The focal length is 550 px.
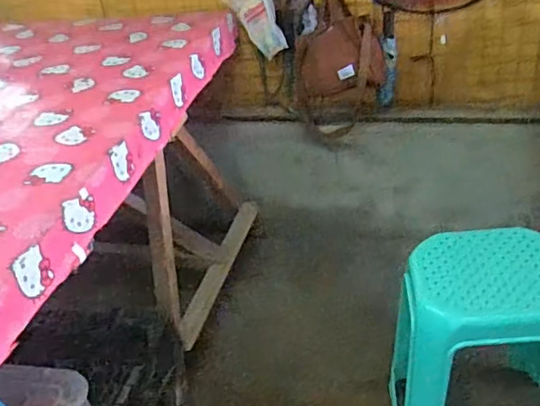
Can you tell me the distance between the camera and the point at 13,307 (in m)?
0.873

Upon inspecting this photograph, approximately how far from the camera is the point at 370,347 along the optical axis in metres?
1.971

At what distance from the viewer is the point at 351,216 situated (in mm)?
1936

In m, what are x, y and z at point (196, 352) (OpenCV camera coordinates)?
(-0.229, 0.478, 1.778)

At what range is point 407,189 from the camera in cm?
207.5

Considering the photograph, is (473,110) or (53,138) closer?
(53,138)

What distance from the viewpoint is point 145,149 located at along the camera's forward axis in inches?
49.73

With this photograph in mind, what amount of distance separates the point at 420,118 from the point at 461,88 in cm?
19.1

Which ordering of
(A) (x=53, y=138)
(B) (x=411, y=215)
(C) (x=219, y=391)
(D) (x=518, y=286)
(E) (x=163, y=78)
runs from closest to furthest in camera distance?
(D) (x=518, y=286), (A) (x=53, y=138), (E) (x=163, y=78), (C) (x=219, y=391), (B) (x=411, y=215)

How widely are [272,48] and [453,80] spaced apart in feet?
1.972

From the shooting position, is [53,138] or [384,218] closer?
[53,138]

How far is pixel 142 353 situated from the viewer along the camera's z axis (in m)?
1.519

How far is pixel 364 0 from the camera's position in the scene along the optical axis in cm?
161.1

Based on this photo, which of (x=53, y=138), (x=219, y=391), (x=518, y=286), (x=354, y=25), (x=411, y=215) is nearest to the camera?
(x=518, y=286)

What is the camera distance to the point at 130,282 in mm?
1549

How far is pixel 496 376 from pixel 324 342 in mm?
717

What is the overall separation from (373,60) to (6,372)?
1.236 m

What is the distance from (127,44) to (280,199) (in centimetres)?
73.5

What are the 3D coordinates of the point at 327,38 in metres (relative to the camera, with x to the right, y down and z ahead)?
(0.174, -0.480, 1.624)

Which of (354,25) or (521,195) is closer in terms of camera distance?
(354,25)

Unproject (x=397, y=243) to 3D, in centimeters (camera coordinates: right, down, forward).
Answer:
(43.8, 13.8, 183.3)

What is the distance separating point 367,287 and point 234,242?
503 millimetres

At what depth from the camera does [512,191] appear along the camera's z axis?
6.229ft
